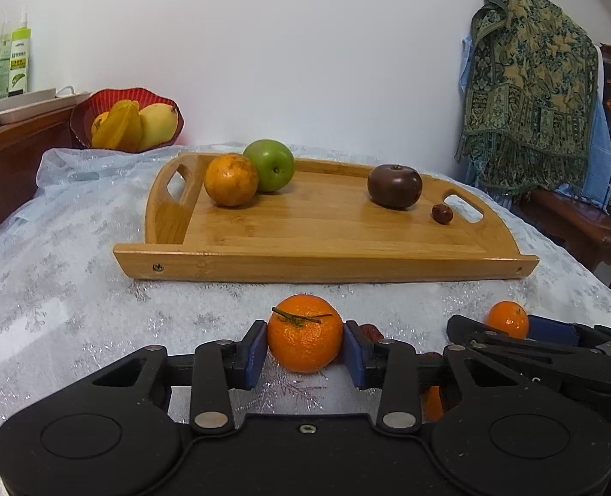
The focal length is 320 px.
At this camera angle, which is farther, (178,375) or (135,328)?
(135,328)

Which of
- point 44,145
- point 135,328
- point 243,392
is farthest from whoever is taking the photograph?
point 44,145

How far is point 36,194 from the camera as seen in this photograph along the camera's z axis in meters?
0.326

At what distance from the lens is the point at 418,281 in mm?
253

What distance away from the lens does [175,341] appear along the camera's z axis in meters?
0.174

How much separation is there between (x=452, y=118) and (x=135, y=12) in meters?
0.859

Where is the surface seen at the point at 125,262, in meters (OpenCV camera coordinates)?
(-0.124, 0.010, 0.195)

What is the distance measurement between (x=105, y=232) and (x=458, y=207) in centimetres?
43.5

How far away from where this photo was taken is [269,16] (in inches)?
22.53

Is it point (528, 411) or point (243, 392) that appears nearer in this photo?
point (528, 411)

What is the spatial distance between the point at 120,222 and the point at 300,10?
2.023 ft

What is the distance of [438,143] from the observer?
81.3 cm

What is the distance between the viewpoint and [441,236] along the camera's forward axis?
12.88 inches

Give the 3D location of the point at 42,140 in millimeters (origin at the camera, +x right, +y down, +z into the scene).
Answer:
(-425, -174, 365)

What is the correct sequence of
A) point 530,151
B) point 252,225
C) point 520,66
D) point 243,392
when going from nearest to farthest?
point 243,392 → point 252,225 → point 520,66 → point 530,151

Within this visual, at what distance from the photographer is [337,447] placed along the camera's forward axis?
5.3 centimetres

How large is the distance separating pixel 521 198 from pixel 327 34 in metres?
0.650

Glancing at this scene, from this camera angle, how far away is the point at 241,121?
27.00 inches

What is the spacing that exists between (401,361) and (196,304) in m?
0.150

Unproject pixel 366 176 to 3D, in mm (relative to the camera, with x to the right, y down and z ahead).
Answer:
(91, -107, 469)

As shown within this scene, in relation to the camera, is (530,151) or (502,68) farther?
(530,151)

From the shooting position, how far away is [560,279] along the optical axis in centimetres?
31.6

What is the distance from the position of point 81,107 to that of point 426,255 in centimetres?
62.0
